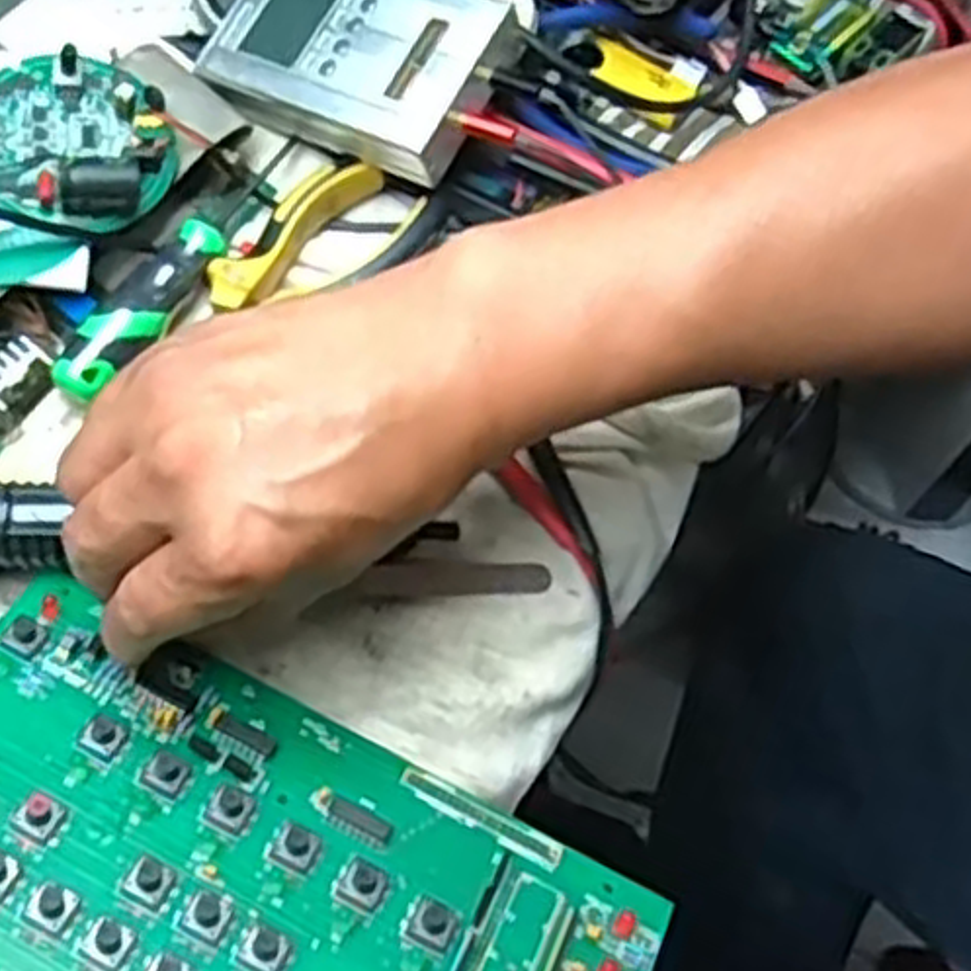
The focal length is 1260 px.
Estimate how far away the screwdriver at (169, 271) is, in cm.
45.8
